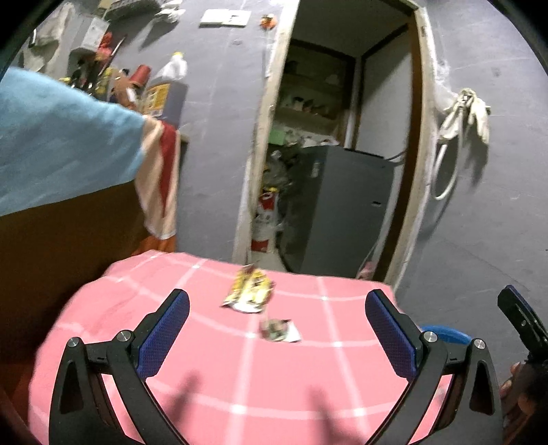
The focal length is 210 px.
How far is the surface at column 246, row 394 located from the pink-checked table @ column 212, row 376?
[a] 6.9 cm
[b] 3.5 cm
b
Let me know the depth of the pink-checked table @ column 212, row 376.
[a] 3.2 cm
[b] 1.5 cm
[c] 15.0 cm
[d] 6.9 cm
c
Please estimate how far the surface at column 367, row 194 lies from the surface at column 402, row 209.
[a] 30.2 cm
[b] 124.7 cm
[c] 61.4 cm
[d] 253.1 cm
a
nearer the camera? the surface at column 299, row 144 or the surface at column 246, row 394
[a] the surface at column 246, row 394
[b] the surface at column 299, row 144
a
